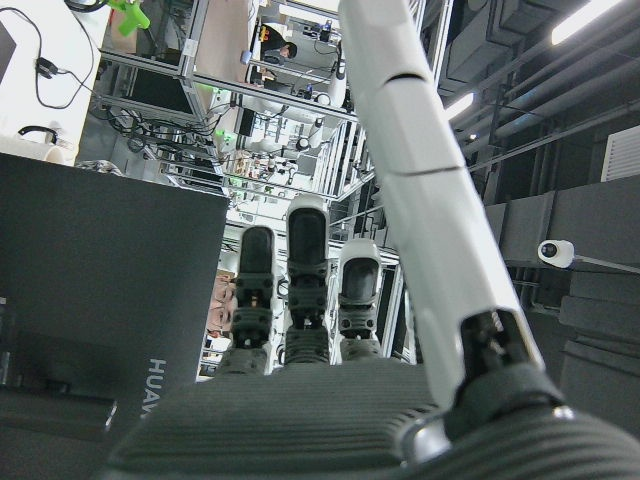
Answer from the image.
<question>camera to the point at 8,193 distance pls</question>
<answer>It's roughly 56.4 cm from the lens.</answer>
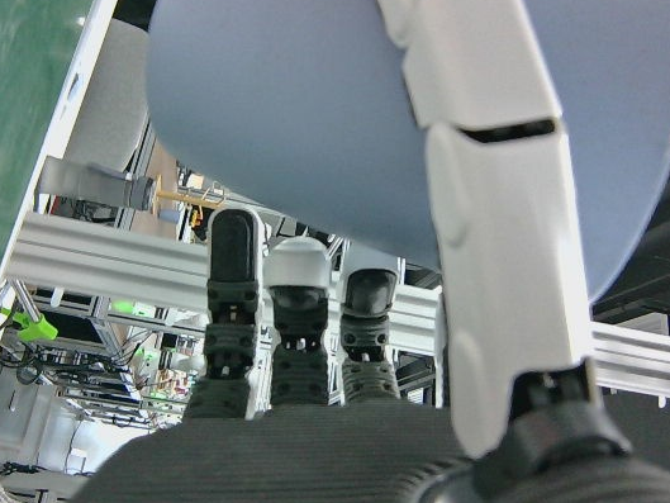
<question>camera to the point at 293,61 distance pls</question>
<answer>It's roughly 13.9 cm from the lens.</answer>
